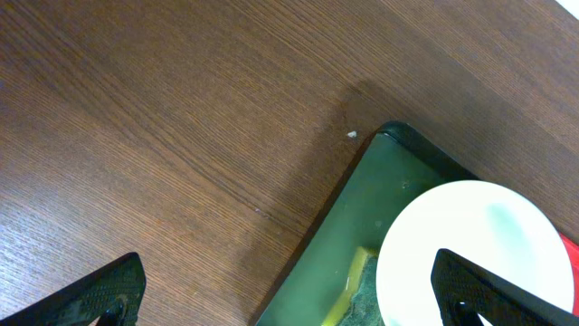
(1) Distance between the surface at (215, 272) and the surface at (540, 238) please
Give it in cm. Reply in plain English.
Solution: About 32.3 centimetres.
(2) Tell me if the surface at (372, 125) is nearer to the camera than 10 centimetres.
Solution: no
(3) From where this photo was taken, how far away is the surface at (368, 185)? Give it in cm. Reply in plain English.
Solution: It's 31.5 centimetres away.
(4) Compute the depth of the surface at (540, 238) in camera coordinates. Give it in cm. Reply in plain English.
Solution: The depth is 28.7 centimetres.
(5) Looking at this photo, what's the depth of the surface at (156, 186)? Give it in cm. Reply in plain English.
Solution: Looks like 28.2 centimetres.
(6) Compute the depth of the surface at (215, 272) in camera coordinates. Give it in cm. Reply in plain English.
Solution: Approximately 28.9 centimetres.
